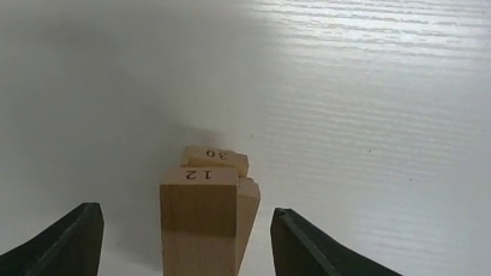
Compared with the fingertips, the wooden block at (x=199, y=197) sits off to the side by 6mm to the right.
